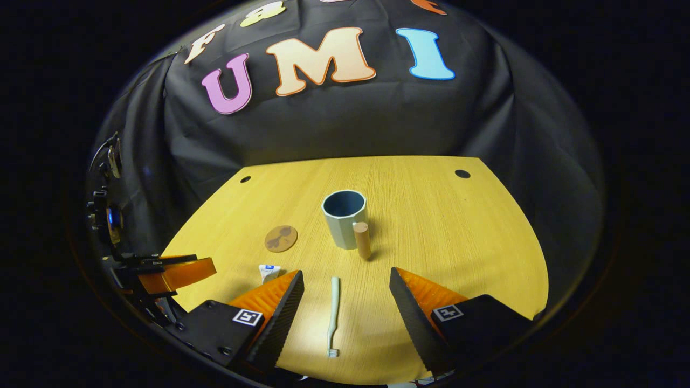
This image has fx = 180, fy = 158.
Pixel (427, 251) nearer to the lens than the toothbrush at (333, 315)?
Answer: no
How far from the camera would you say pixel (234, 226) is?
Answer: About 41.9 centimetres from the camera.
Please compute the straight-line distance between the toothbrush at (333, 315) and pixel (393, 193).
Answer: 35.8 centimetres or so.
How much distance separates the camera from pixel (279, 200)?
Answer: I'd estimate 49.5 centimetres.
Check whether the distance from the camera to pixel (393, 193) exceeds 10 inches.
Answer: yes
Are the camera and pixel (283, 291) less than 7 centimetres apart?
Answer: no
